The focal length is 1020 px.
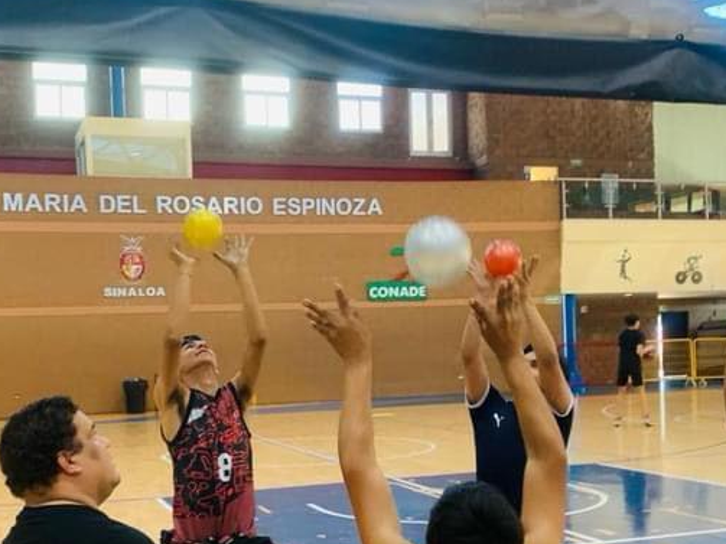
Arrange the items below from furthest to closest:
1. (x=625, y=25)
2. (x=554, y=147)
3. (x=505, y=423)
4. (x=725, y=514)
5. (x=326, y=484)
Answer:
(x=554, y=147) → (x=326, y=484) → (x=725, y=514) → (x=505, y=423) → (x=625, y=25)

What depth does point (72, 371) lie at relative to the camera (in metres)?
17.5

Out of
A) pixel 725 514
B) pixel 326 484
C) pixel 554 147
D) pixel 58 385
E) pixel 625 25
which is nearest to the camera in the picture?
pixel 625 25

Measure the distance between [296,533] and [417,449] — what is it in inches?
189

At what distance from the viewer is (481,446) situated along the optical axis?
348cm

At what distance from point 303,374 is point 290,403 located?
581 millimetres

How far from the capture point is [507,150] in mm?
22210

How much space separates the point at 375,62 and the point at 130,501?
22.2ft

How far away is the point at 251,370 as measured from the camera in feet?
12.0

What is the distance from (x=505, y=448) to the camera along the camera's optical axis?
343 centimetres

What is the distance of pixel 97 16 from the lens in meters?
2.34

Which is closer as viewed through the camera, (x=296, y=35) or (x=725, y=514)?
(x=296, y=35)

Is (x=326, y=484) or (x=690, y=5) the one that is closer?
(x=690, y=5)

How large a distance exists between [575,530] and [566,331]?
43.6 feet

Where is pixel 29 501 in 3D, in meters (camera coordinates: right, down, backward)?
(-0.78, 0.54, -2.35)

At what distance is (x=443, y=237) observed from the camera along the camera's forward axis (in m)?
2.99

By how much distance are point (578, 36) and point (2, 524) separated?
256 inches

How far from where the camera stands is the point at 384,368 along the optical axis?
19.2 metres

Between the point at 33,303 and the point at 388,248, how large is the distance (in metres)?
6.53

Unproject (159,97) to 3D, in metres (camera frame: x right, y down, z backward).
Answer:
(-3.95, -3.35, -20.16)

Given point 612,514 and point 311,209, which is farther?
point 311,209

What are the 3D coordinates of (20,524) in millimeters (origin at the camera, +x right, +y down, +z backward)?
(-783, 577, -2289)

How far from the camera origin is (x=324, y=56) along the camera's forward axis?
8.28 ft
